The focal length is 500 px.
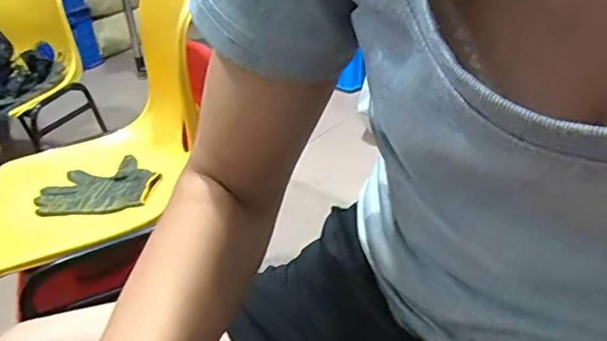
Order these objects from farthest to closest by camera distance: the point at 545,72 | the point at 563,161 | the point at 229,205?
the point at 229,205
the point at 545,72
the point at 563,161

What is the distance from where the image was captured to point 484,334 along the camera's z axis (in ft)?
0.90

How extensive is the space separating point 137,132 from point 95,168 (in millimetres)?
100

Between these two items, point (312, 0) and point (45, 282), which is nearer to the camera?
point (312, 0)

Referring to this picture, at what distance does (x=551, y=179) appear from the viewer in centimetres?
14.6

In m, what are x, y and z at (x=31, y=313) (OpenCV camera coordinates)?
(-0.385, 0.202, 0.699)

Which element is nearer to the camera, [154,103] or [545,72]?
[545,72]

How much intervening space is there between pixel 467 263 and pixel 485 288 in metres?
0.02

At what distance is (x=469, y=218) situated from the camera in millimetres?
205

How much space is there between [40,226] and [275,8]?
2.206ft

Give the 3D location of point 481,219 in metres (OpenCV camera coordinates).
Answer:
(0.070, 0.019, 0.198)

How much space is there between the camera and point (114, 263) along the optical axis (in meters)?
0.78

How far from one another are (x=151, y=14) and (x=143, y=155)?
247mm

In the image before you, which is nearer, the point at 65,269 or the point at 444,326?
the point at 444,326

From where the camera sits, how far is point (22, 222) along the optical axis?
756 mm

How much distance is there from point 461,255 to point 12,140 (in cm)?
174.0

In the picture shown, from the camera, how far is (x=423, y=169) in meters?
0.21

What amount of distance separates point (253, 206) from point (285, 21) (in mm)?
119

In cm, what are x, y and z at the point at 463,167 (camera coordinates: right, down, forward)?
(5.6, -0.1, 17.7)

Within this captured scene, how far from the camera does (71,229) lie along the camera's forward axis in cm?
73.5

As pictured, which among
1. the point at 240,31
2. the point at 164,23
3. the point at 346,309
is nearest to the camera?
the point at 240,31

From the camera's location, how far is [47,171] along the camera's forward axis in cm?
86.8

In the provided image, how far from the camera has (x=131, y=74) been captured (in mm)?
2623
